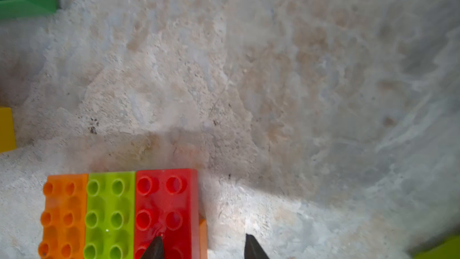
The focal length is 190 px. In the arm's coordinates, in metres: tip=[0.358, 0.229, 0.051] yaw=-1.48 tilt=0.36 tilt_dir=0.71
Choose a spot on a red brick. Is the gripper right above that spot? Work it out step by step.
Red brick: at (166, 208)
Where the gripper would land: (215, 203)
Error right in the picture ≈ -0.021 m
Error up in the picture ≈ 0.013 m, ignoring height (the point only appears below the landing spot because of the viewpoint)
Picture right, in the arm's axes = (cos(yaw), sin(yaw)) = (cos(-1.48), sin(-1.48)) = (0.091, -0.996)
Picture up, in the arm's axes = (-sin(yaw), cos(yaw)) = (0.996, 0.091)
Move = error right × picture right + error up × picture up = -0.021 × (0.091, -0.996) + 0.013 × (0.996, 0.091) = (0.011, 0.022) m
New position = tip + move = (0.358, 0.229) + (0.011, 0.022) = (0.369, 0.251) m
Length of the move = √(0.011² + 0.022²) = 0.025 m
Lined up (within 0.02 m)? 0.025 ≥ 0.02, so no
